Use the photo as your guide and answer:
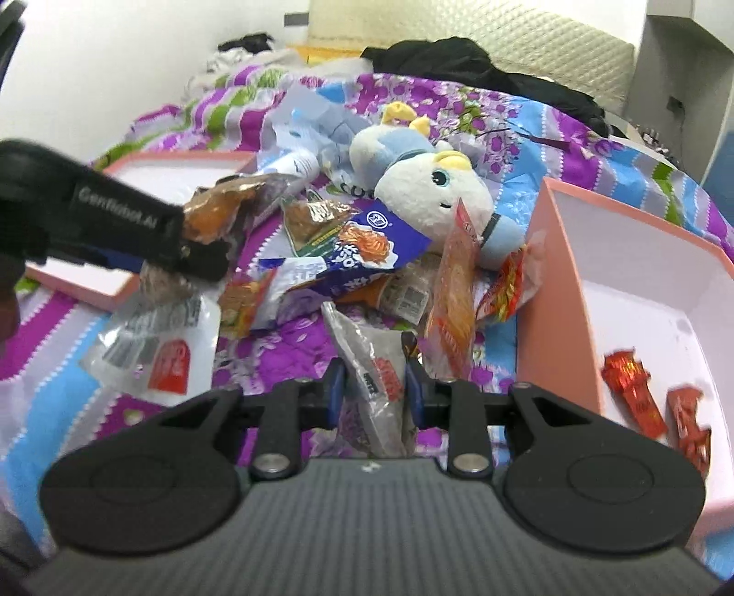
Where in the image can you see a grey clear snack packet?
(373,367)

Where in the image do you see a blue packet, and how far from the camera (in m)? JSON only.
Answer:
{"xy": [363, 256], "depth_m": 0.295}

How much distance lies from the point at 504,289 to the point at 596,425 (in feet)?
0.80

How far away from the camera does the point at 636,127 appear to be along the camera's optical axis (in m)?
1.36

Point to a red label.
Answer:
(171, 369)

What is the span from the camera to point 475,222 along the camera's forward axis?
1.088ft

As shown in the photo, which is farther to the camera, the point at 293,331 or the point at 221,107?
the point at 221,107

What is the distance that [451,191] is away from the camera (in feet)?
1.08

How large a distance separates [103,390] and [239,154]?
431 millimetres

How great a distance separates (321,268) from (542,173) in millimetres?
459

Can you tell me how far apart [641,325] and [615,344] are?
0.235ft

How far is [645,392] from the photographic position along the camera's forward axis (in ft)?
0.79

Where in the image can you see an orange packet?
(452, 298)

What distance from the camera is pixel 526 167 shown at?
0.54m

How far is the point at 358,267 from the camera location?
0.29 meters

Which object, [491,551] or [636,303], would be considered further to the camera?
[636,303]

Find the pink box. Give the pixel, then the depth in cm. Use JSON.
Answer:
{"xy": [564, 275], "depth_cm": 21.6}

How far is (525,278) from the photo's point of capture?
275 mm

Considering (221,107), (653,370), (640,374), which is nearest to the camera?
(640,374)

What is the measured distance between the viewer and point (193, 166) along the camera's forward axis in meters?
0.54

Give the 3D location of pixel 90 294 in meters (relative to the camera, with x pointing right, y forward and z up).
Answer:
(-0.296, 0.266, -0.012)

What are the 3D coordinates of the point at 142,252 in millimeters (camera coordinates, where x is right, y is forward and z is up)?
(-74, 92, 10)
